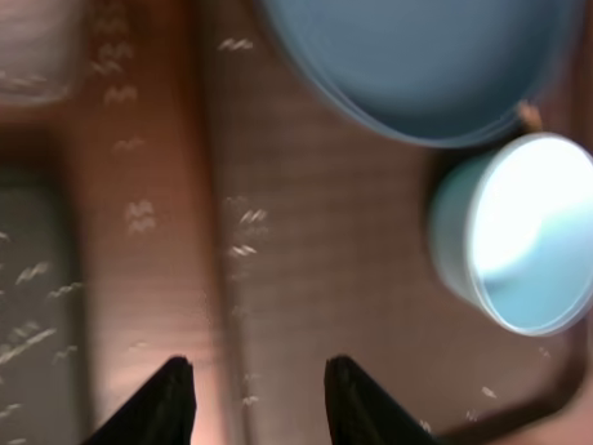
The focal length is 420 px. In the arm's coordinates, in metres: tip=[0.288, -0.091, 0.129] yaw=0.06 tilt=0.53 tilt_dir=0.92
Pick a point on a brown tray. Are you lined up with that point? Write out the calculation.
Brown tray: pixel (334, 290)
Spot straight below the gripper: (161, 276)
Gap right in the image: about 0.104 m
Gap up in the image: about -0.013 m
Image right, in the arm's axes = (cos(yaw), sin(yaw)) = (cos(0.06), sin(0.06)) = (0.998, 0.060)
Image up, in the arm's axes = (-sin(yaw), cos(yaw)) = (-0.060, 0.998)
Move = gap right * image right + gap up * image up = 0.104 * (0.998, 0.060) + (-0.013) * (-0.060, 0.998) = (0.105, -0.007) m
Target = tip + move = (0.288, -0.091) + (0.105, -0.007) = (0.393, -0.098) m
Distance to move = sqrt(0.105^2 + (-0.007)^2) = 0.105 m
Lined up (within 0.02 m)? 0.105 >= 0.02, so no
